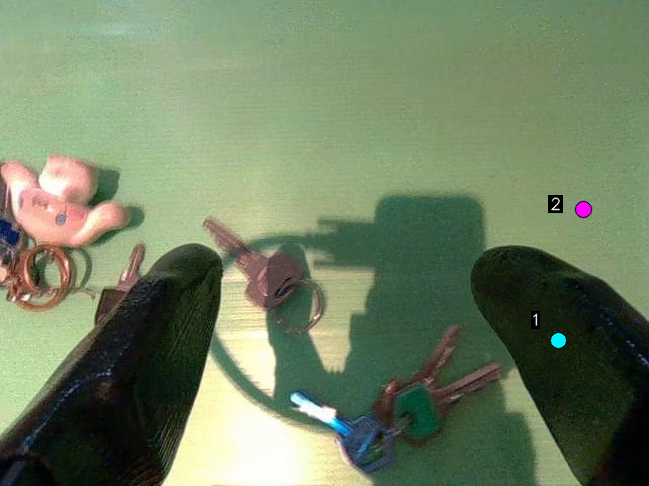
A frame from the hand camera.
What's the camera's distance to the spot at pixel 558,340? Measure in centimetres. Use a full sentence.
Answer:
The camera sees the spot at pixel 558,340 at a depth of 7.4 centimetres.
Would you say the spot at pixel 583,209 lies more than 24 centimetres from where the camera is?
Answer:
Nope.
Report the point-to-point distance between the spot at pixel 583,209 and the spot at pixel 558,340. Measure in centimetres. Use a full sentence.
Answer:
The vector from the spot at pixel 583,209 to the spot at pixel 558,340 has a length of 11.1 centimetres.
